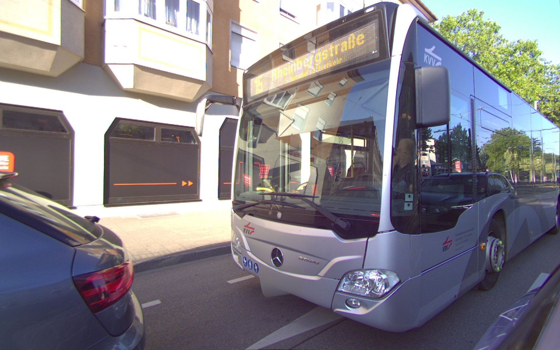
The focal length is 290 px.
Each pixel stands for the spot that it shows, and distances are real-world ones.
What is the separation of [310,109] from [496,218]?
10.9ft

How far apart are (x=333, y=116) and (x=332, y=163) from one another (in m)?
0.89

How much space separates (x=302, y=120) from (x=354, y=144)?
157 centimetres

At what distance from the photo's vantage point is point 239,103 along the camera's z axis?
411 centimetres

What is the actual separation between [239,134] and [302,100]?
1166 mm

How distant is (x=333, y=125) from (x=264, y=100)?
1043 millimetres

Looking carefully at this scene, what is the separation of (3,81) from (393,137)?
8629 millimetres

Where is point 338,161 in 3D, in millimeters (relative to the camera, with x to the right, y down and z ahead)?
(746, -114, 3495)

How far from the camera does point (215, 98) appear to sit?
12.8ft

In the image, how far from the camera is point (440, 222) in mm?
6546

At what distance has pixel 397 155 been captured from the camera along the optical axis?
84.6 inches

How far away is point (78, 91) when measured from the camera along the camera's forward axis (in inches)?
301

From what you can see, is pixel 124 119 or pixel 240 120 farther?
pixel 124 119

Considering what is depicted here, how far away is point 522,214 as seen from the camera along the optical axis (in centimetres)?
465

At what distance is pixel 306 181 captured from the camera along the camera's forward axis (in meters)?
3.43

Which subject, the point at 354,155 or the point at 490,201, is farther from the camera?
the point at 354,155

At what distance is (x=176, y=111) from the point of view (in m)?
9.40

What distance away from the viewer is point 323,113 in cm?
302

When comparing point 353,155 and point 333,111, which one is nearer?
point 333,111

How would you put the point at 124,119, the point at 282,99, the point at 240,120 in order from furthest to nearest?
1. the point at 124,119
2. the point at 240,120
3. the point at 282,99

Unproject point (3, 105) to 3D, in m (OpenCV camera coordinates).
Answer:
(-6.35, -1.48, 6.73)

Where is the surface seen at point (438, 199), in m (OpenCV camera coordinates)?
(1.77, 0.29, 3.16)

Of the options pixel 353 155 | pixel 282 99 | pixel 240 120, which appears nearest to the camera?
pixel 282 99
